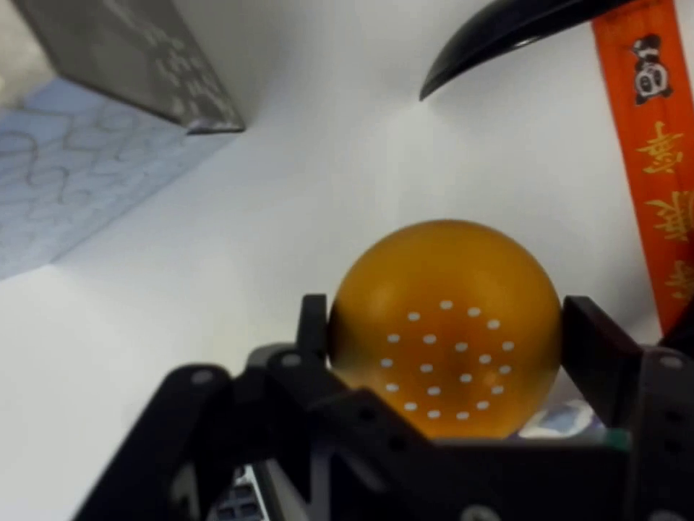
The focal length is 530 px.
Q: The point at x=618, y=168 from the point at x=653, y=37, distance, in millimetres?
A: 48
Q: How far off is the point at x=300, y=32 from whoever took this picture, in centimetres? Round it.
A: 21
